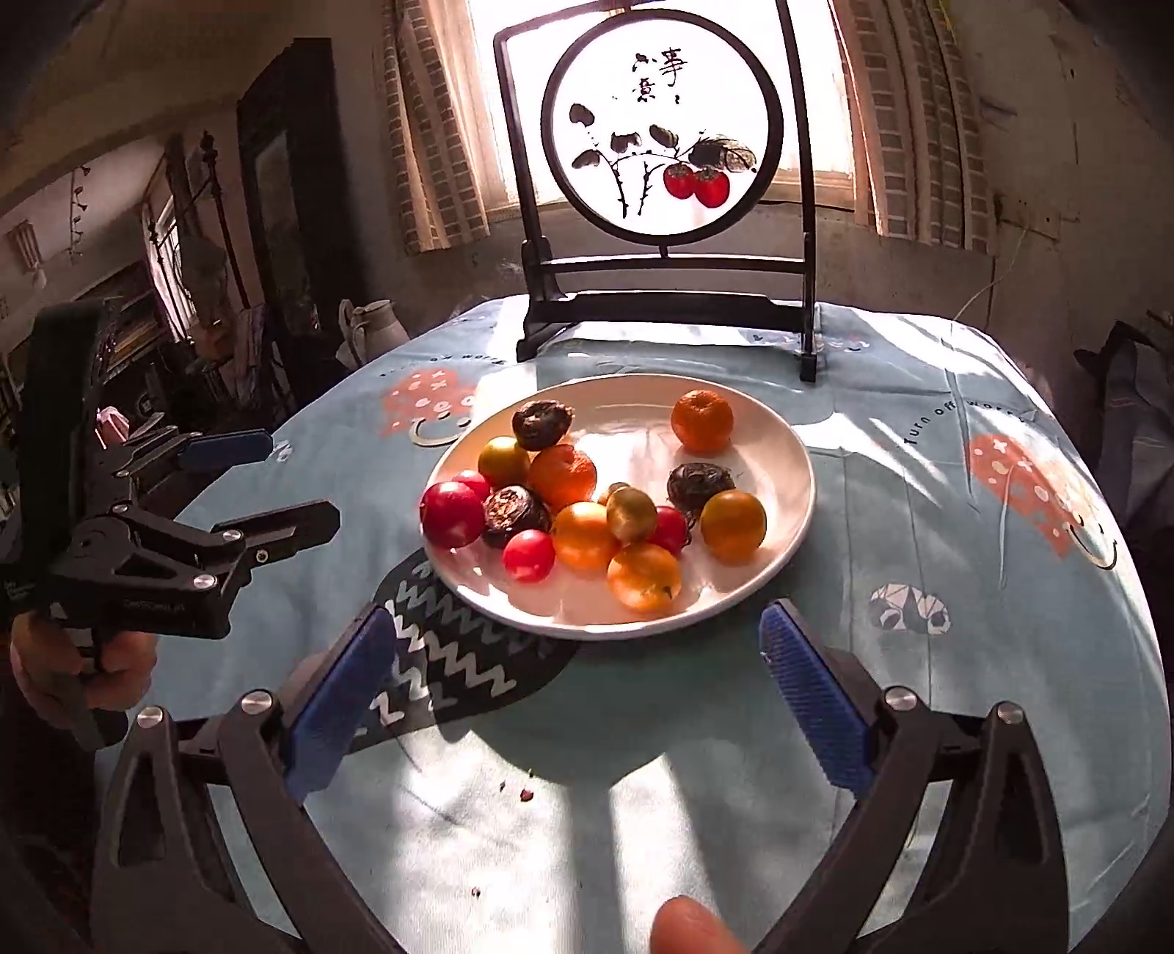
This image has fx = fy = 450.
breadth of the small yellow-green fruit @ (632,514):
26 millimeters.
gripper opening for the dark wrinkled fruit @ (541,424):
43 millimeters.
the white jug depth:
1046 millimeters.
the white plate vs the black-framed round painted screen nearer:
The white plate.
